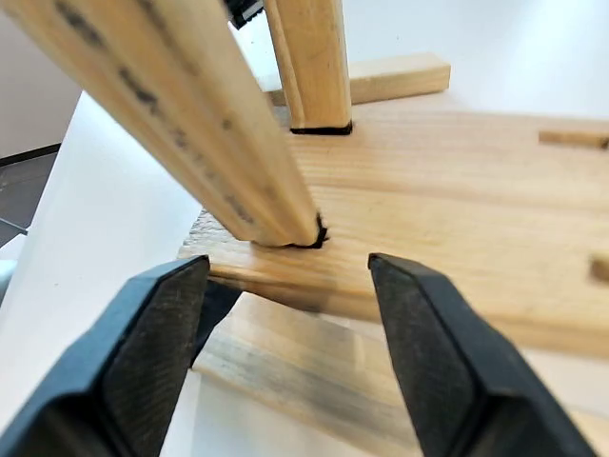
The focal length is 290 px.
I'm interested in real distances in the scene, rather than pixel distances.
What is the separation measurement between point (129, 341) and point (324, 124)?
0.17 m

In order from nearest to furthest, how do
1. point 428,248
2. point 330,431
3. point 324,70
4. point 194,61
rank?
point 194,61, point 330,431, point 428,248, point 324,70

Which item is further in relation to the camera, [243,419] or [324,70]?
[324,70]

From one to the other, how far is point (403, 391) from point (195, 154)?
0.290 feet

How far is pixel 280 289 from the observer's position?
13.2 cm

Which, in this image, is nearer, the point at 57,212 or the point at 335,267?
the point at 335,267

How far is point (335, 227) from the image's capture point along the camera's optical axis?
0.470ft

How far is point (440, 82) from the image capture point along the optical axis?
0.21 meters

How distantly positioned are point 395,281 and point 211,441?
0.09 m

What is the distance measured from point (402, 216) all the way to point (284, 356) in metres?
0.09

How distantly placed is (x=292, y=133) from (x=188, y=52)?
14.2 centimetres

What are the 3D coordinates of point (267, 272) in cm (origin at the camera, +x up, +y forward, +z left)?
(-1.3, 13.3, 1.3)

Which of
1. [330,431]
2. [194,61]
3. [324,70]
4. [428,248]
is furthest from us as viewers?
[324,70]

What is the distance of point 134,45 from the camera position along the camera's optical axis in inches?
2.37

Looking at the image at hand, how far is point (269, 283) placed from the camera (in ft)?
0.43

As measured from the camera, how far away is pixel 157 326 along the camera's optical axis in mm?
67

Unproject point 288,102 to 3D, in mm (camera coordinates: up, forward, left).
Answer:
(91, 184, 5)

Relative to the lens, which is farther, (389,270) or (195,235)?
(195,235)

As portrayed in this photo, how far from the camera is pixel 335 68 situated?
0.535 ft

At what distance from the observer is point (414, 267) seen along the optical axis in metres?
0.08

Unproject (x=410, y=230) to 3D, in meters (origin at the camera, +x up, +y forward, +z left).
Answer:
(0.006, 0.134, -0.053)

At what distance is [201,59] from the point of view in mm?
67

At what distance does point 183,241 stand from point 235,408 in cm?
9.5
